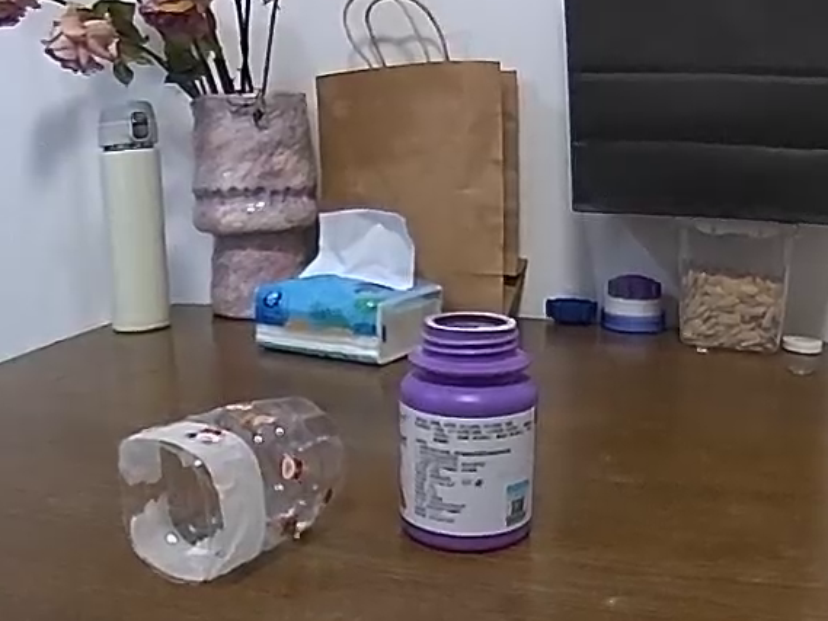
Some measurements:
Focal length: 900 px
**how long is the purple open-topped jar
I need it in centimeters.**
10.4 centimetres

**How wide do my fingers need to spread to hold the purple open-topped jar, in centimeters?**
5.8 centimetres

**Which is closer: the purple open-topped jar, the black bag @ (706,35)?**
The purple open-topped jar

